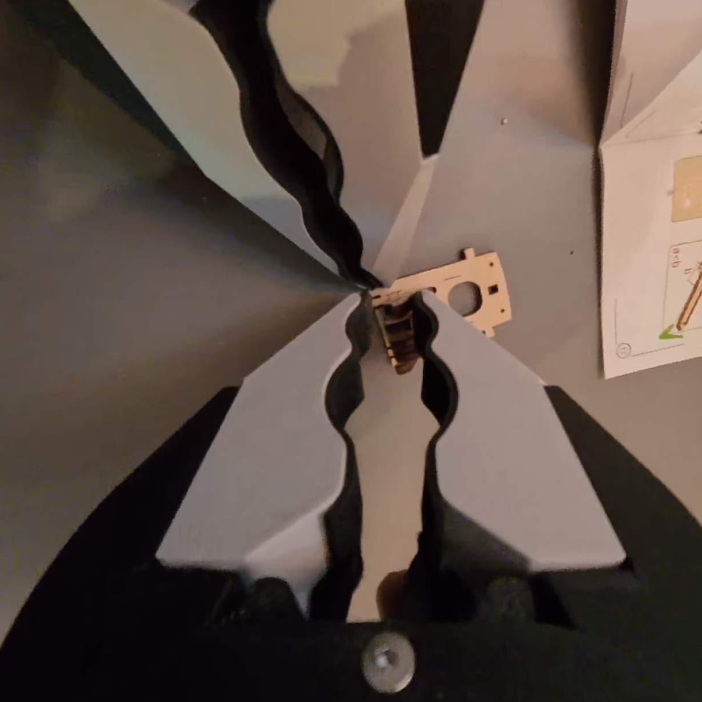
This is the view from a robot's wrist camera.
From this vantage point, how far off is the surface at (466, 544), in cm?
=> 6.9 cm
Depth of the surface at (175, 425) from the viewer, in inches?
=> 6.9 in
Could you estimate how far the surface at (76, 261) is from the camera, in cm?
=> 15.7 cm
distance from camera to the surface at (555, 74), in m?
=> 0.146 m
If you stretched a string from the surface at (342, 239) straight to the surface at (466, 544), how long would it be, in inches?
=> 3.7 in
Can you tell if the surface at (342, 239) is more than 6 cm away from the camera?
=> yes
